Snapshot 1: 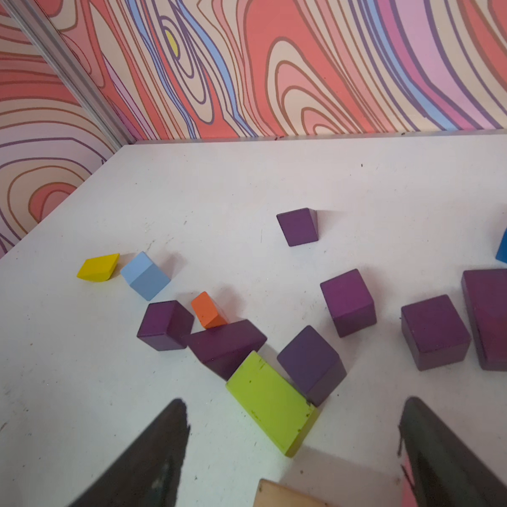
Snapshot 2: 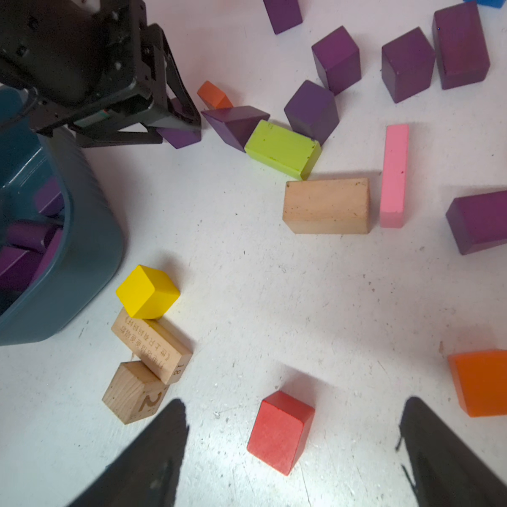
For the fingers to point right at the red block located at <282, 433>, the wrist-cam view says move down.
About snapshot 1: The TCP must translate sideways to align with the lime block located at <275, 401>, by 0.5 inches left.
